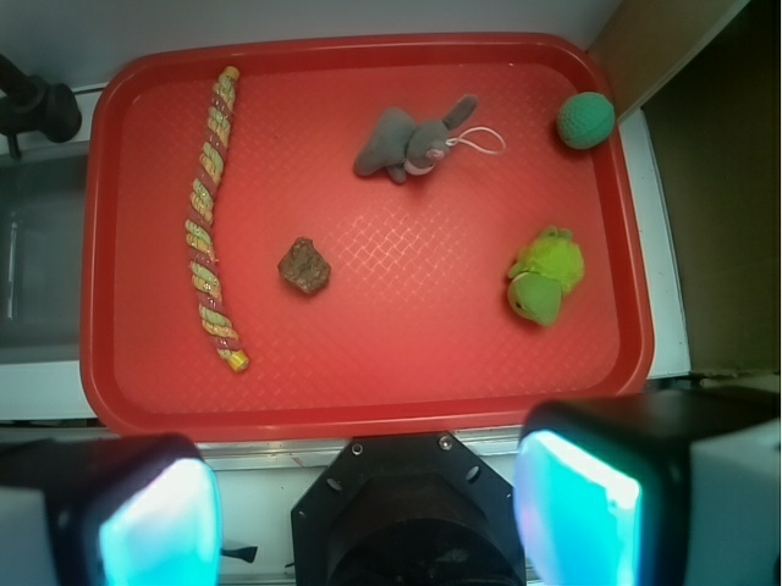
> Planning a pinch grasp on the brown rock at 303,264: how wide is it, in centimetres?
Edge to edge, the brown rock at 303,264 spans 3.4cm.
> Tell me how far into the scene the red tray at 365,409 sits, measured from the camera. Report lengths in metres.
The red tray at 365,409 is at a depth of 0.276m.
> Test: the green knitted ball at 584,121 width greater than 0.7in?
Yes
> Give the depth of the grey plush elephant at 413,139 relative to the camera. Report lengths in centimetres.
The distance between the lens and the grey plush elephant at 413,139 is 27.1cm.
